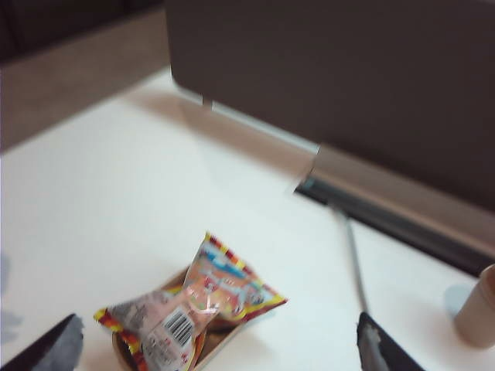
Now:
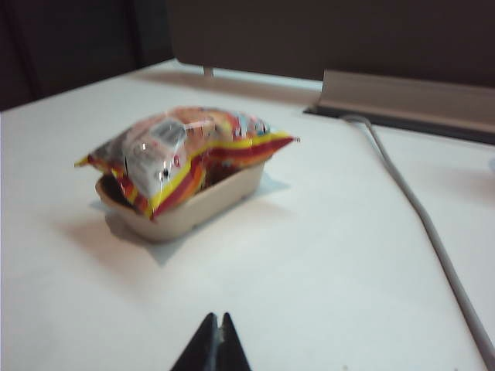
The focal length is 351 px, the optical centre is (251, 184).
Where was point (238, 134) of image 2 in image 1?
[236, 311]
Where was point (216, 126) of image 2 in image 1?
[218, 313]
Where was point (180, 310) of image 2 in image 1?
out of view
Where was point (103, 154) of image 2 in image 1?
[119, 319]
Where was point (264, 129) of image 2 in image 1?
[259, 299]
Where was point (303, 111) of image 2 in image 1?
[295, 189]
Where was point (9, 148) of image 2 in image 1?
[16, 222]
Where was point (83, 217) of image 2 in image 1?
[97, 341]
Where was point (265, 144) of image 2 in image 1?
[258, 310]
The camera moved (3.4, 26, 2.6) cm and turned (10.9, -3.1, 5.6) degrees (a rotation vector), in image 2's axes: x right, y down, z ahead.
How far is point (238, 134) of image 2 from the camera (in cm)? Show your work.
Match in image 1: (236, 311)
Lens distortion: small
Corrected for the turn = (236, 311) rotated by (-10.9, 3.1, -5.6) degrees = (272, 393)
Parallax in y = 393 - 134 = 259 px
Pixels from centre = 393 - 184 = 209 px
Depth = (focal length * move down - pixels from centre * move ahead) / parallax = (351 * 26 - 209 * 2.6) / 259 = (9126 - 543.4) / 259 = 8582.6 / 259 = 33.1 cm
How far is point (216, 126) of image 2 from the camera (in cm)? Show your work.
Match in image 1: (218, 313)
Lens distortion: small
Corrected for the turn = (218, 313) rotated by (-10.9, 3.1, -5.6) degrees = (252, 397)
Parallax in y = 397 - 126 = 271 px
Pixels from centre = 397 - 184 = 213 px
Depth = (focal length * move down - pixels from centre * move ahead) / parallax = (351 * 26 - 213 * 2.6) / 271 = (9126 - 553.8) / 271 = 8572.2 / 271 = 31.6 cm
